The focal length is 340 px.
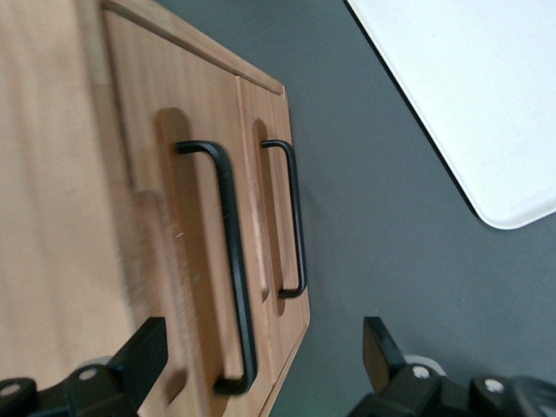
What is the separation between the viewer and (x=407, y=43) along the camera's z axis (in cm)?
40.2

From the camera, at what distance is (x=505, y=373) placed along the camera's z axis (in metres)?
0.436

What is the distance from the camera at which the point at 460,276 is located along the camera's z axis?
432mm

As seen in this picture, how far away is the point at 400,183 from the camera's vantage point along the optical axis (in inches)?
17.11

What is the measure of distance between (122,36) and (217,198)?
114mm

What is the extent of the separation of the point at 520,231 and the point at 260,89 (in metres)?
0.351

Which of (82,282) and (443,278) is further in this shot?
(443,278)

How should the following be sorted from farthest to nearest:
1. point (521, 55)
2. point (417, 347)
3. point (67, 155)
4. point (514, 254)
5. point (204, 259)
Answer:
point (417, 347) → point (514, 254) → point (521, 55) → point (204, 259) → point (67, 155)

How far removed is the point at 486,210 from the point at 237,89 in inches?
13.04

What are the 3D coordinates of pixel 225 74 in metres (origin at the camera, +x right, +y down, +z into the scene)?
(-0.046, -0.110, 0.272)

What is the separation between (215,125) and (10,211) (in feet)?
0.440

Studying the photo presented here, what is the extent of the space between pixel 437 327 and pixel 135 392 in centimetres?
44.1

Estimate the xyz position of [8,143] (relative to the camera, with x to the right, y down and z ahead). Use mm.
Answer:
(-137, -33, 166)

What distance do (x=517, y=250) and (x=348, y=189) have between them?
218mm

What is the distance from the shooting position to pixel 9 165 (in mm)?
168

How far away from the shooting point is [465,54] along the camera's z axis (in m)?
0.386

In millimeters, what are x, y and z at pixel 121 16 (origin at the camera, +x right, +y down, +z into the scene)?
(-80, -97, 166)

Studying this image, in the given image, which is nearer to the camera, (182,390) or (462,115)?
(182,390)

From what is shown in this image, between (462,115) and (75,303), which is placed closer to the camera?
(75,303)

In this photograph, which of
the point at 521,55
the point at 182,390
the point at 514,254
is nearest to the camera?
the point at 182,390

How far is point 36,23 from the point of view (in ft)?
0.480

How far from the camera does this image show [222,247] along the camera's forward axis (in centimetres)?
24.2

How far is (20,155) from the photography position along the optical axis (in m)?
0.164
